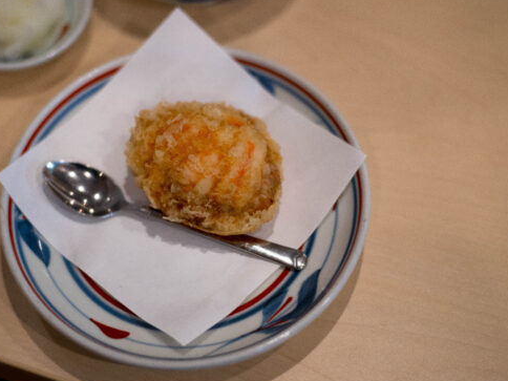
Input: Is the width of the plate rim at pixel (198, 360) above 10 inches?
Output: no
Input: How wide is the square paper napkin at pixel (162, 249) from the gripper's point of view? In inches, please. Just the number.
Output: 5.5
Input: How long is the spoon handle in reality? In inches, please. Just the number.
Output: 3.7
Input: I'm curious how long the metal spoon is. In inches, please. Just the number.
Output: 5.9
